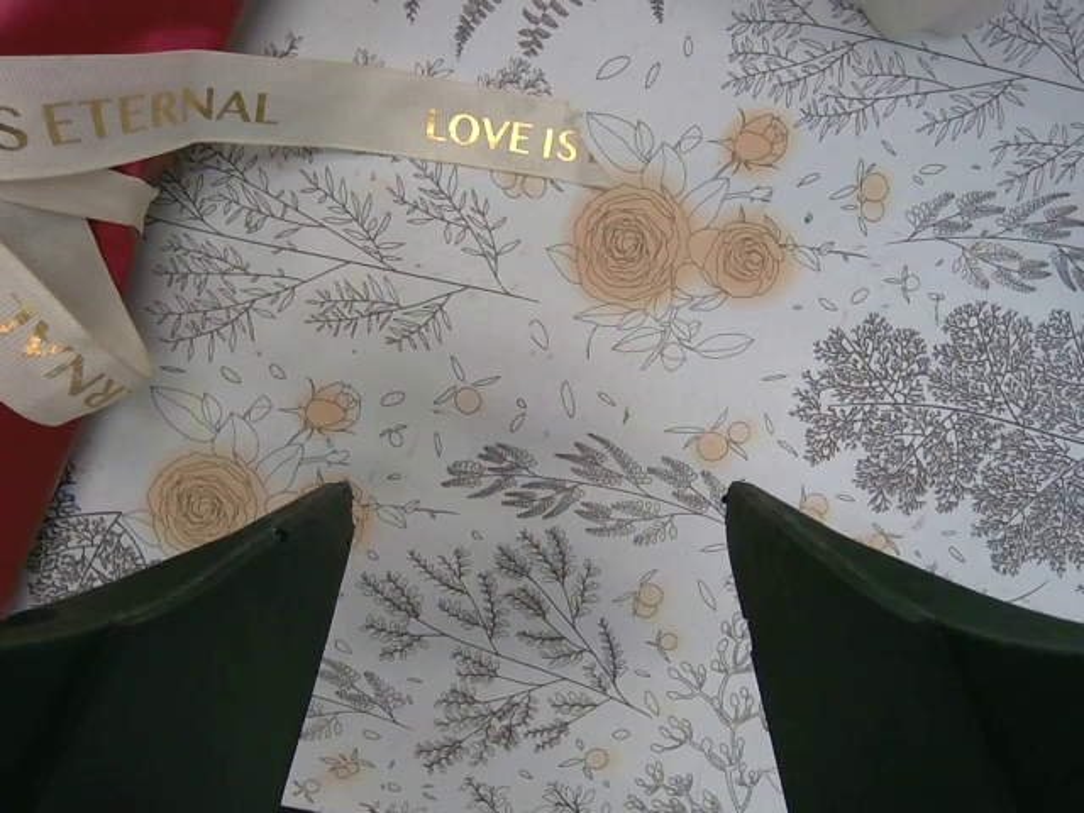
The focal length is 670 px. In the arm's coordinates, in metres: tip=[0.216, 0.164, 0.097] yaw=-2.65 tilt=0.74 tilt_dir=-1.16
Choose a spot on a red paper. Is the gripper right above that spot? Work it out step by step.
Red paper: pixel (129, 33)
Spot straight below the gripper: (522, 437)
Error right in the picture ≈ -0.098 m
Error up in the picture ≈ 0.111 m
Picture right, in the arm's axes = (cos(yaw), sin(yaw)) = (cos(-2.65), sin(-2.65)) = (-0.882, -0.472)
Picture up, in the arm's axes = (-sin(yaw), cos(yaw)) = (0.472, -0.882)
Move = error right · picture right + error up · picture up = -0.098 · (-0.882, -0.472) + 0.111 · (0.472, -0.882) = (0.139, -0.052) m
Target = tip + move = (0.216, 0.164) + (0.139, -0.052) = (0.355, 0.112) m
Distance to move = √(0.139² + (-0.052)²) = 0.148 m
Lined up (within 0.02 m)? 0.148 ≥ 0.02, so no
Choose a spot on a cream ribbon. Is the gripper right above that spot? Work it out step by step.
Cream ribbon: pixel (80, 117)
Spot straight below the gripper: (522, 437)
Error right in the picture ≈ -0.106 m
Error up in the picture ≈ 0.088 m
Picture right, in the arm's axes = (cos(yaw), sin(yaw)) = (cos(-2.65), sin(-2.65)) = (-0.882, -0.472)
Picture up, in the arm's axes = (-sin(yaw), cos(yaw)) = (0.472, -0.882)
Move = error right · picture right + error up · picture up = -0.106 · (-0.882, -0.472) + 0.088 · (0.472, -0.882) = (0.135, -0.028) m
Target = tip + move = (0.216, 0.164) + (0.135, -0.028) = (0.351, 0.136) m
Distance to move = √(0.135² + (-0.028)²) = 0.138 m
Lined up (within 0.02 m)? 0.138 ≥ 0.02, so no
